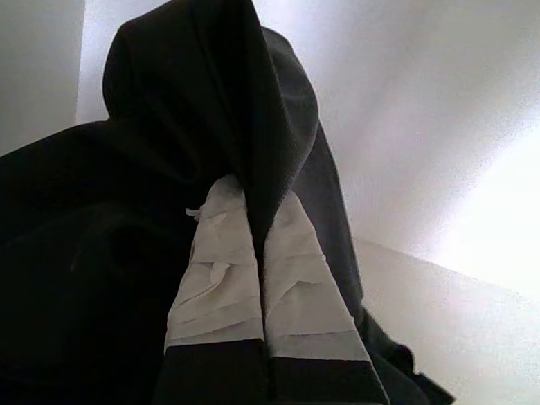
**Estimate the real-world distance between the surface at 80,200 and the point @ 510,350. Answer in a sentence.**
The segment joining the surface at 80,200 and the point @ 510,350 has a length of 45.3 centimetres.

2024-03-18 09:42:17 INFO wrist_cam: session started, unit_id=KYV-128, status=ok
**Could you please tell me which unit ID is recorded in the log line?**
The unit ID recorded in the log line is KYV-128.

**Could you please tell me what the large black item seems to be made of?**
Soft woven fabric

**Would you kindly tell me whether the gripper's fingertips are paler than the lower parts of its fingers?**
Yes, the fingertips have a whitish covering, while the lower parts are black.

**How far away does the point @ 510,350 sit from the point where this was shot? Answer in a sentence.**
The z-distance from the camera to the point @ 510,350 is 45.2 centimetres.

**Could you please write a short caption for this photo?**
A two-fingered gripper reaches into folds of dark cloth against a pale background.

